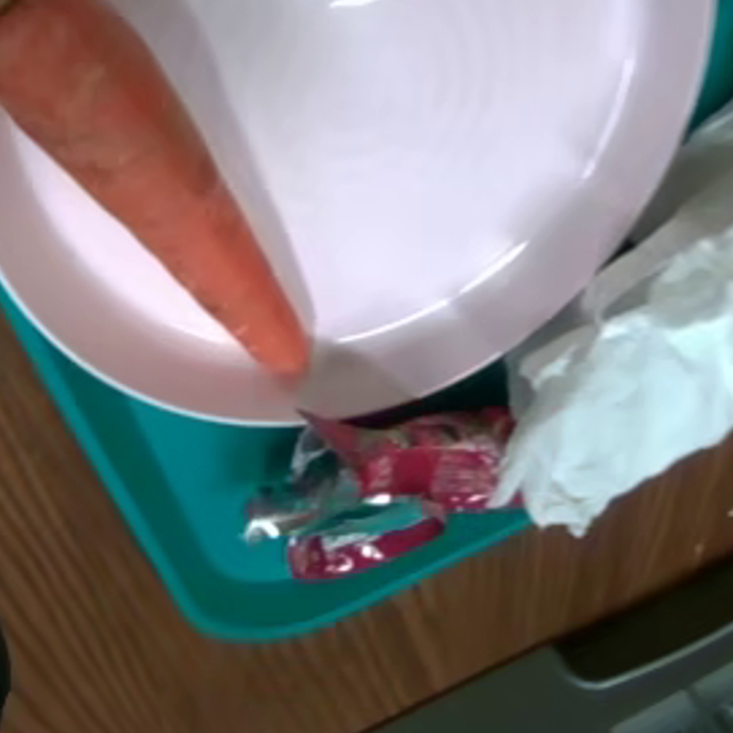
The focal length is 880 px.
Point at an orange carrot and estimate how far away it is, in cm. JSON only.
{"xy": [63, 63], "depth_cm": 15.7}
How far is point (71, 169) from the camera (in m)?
0.175
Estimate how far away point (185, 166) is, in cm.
18.3
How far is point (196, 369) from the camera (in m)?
0.238
